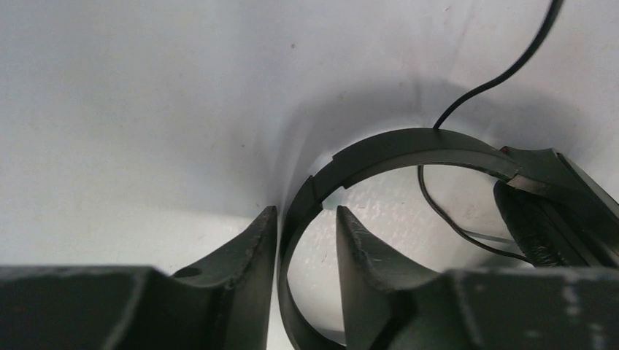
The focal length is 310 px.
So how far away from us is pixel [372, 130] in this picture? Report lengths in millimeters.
140 mm
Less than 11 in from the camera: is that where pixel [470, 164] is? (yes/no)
Yes
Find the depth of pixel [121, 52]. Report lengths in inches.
4.4 in
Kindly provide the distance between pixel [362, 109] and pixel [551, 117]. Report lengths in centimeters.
9.7 cm
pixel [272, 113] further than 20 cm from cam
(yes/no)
No
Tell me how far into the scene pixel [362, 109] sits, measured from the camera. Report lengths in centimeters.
13.5 cm
